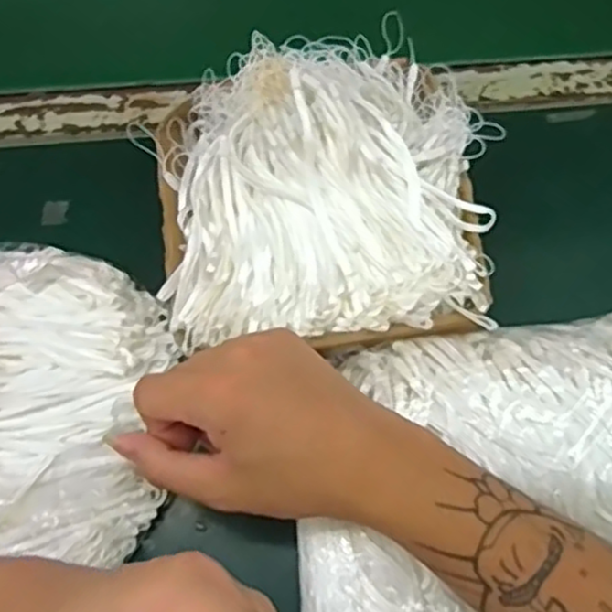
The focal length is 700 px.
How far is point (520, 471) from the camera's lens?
15.20 inches

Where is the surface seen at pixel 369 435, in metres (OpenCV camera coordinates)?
(0.031, 0.060, 0.351)

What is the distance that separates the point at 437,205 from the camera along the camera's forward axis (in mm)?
439

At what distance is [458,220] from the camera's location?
438mm

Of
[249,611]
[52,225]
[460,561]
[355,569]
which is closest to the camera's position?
[249,611]

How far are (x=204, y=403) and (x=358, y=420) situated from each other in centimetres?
7.6

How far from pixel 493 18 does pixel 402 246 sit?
34.1 centimetres

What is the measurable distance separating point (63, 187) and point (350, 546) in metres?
0.320

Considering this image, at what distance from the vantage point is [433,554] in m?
0.341

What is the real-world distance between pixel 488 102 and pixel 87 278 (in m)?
0.327

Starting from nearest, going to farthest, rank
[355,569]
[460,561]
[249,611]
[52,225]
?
[249,611], [460,561], [355,569], [52,225]

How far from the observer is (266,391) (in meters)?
0.337

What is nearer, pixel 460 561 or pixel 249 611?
pixel 249 611

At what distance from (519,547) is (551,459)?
2.43 inches

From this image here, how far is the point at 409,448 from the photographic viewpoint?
0.355 metres

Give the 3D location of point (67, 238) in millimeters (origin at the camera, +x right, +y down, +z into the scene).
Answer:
(-171, -52, 513)

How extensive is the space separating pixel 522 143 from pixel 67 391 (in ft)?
1.222

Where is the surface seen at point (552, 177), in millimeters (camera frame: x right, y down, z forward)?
(192, -101, 529)

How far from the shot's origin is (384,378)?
40.5cm

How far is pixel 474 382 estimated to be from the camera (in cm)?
39.6

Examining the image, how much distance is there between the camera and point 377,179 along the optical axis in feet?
1.396

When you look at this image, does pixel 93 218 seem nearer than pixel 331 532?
No

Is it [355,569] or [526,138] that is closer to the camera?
[355,569]
